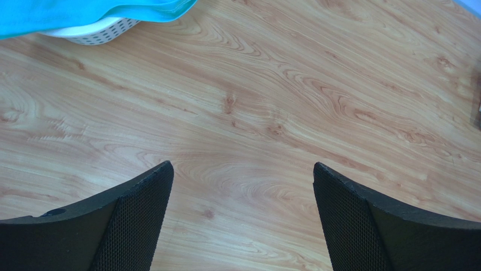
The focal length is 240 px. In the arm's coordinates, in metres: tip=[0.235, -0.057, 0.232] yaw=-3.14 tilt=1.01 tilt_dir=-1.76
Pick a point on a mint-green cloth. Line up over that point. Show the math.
Mint-green cloth: at (29, 16)
Where the gripper would land: (199, 165)
Offset right in the image ≈ -0.172 m
Offset up in the image ≈ 0.133 m
Image right, in the arm's axes = (cos(yaw), sin(yaw)) = (cos(-3.14), sin(-3.14)) = (-1.000, -0.002)
Image up, in the arm's axes = (-sin(yaw), cos(yaw)) = (0.002, -1.000)
Move = offset right · image right + offset up · image up = -0.172 · (-1.000, -0.002) + 0.133 · (0.002, -1.000) = (0.172, -0.133) m
Goal = tip + move = (0.235, -0.057) + (0.172, -0.133) = (0.407, -0.190) m
Length of the move = √(0.172² + (-0.133)²) = 0.217 m
Lined up before the move (within 0.02 m)? 0.217 ≥ 0.02, so no
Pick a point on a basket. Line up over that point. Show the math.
Basket: at (94, 34)
Where the gripper would land: (199, 165)
Offset right in the image ≈ -0.133 m
Offset up in the image ≈ 0.147 m
Image right, in the arm's axes = (cos(yaw), sin(yaw)) = (cos(-3.14), sin(-3.14)) = (-1.000, -0.002)
Image up, in the arm's axes = (-sin(yaw), cos(yaw)) = (0.002, -1.000)
Move = offset right · image right + offset up · image up = -0.133 · (-1.000, -0.002) + 0.147 · (0.002, -1.000) = (0.133, -0.147) m
Goal = tip + move = (0.235, -0.057) + (0.133, -0.147) = (0.368, -0.204) m
Length of the move = √(0.133² + (-0.147)²) = 0.198 m
Lined up before the move (within 0.02 m)? 0.198 ≥ 0.02, so no
